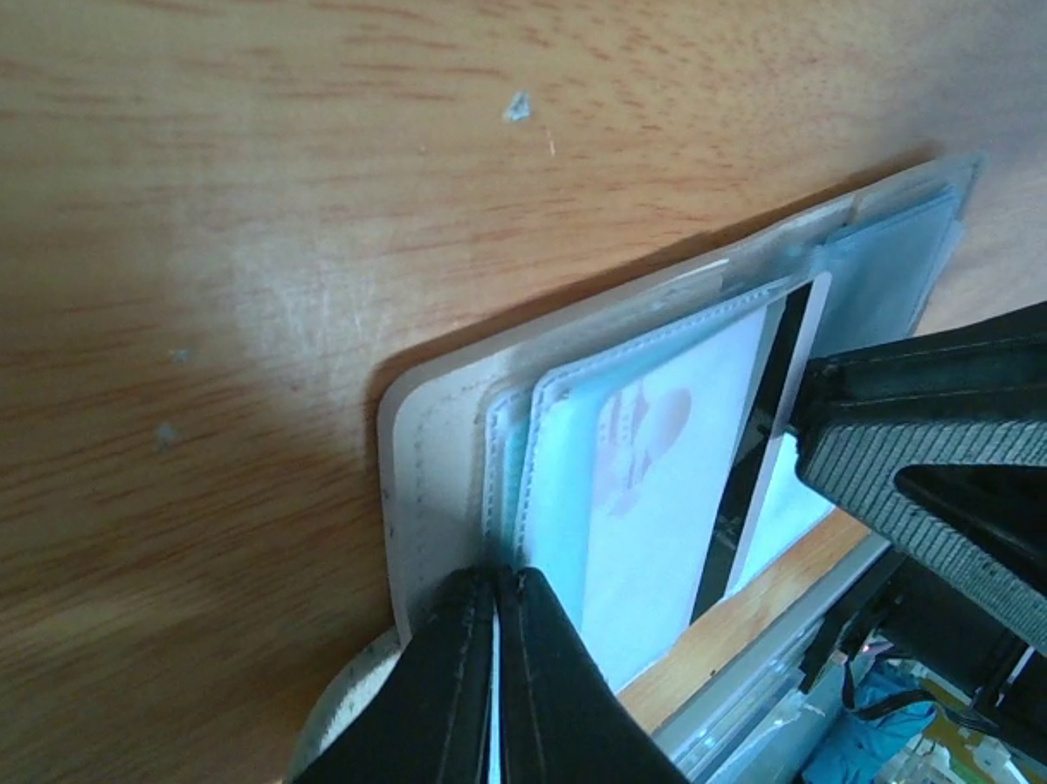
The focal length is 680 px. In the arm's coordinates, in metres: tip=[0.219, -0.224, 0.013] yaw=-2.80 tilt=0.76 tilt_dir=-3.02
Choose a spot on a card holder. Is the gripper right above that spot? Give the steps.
Card holder: at (435, 459)
Where the gripper would land: (466, 576)
Error right in the picture ~ -0.006 m
Error up in the picture ~ 0.030 m
Picture right, in the arm's axes = (cos(yaw), sin(yaw)) = (cos(-2.80), sin(-2.80)) = (-0.942, -0.335)
Picture up, in the arm's axes = (-sin(yaw), cos(yaw)) = (0.335, -0.942)
Move = error right * picture right + error up * picture up = -0.006 * (-0.942, -0.335) + 0.030 * (0.335, -0.942) = (0.016, -0.026) m
New position = tip + move = (0.219, -0.224) + (0.016, -0.026) = (0.235, -0.250) m
Distance to move = sqrt(0.016**2 + (-0.026)**2) = 0.031 m
Lined up (within 0.02 m)? 0.031 >= 0.02, so no
